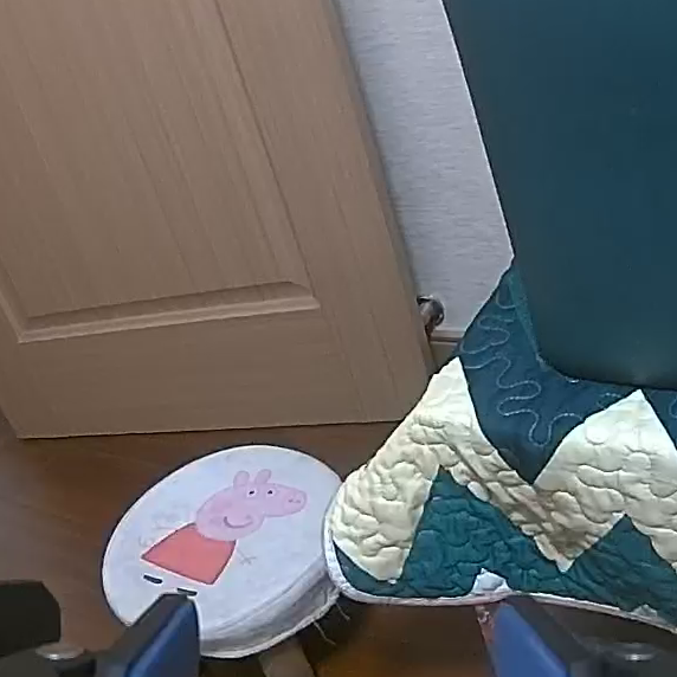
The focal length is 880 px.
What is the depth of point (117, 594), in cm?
89.6
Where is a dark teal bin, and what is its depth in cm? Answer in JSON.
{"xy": [633, 47], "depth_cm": 42.9}
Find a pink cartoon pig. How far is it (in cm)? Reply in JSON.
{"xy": [199, 550], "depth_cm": 91.9}
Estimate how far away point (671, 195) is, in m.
0.481
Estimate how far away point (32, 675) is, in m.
0.090
